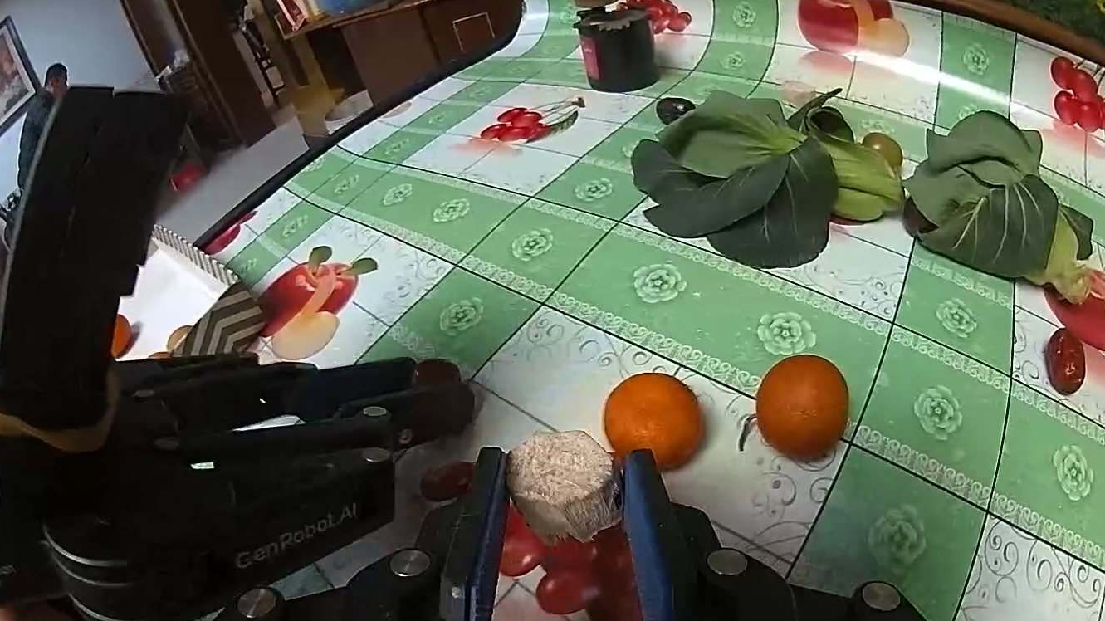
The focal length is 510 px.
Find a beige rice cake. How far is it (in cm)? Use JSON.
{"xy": [560, 481], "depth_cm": 11.1}
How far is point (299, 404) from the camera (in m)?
0.159
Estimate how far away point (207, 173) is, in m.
2.986
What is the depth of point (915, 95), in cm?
27.1
